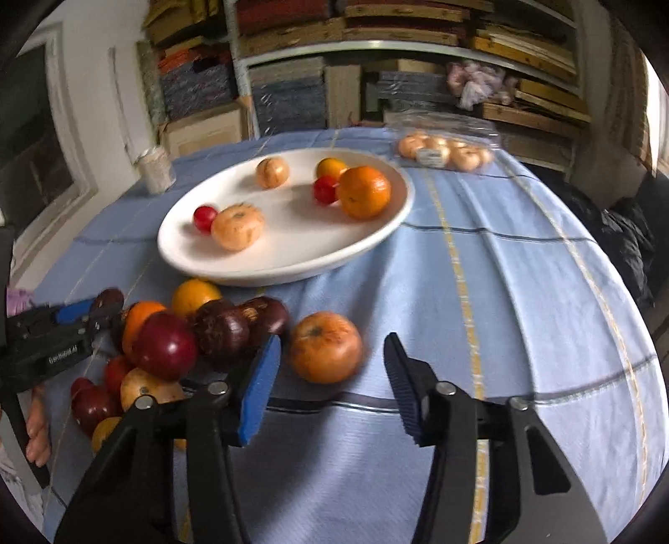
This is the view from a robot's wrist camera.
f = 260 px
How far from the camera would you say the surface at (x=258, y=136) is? 124.1 cm
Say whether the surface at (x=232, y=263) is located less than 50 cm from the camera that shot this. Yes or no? Yes
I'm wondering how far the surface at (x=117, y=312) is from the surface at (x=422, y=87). 137.3 cm
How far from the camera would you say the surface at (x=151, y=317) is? 11.1 cm
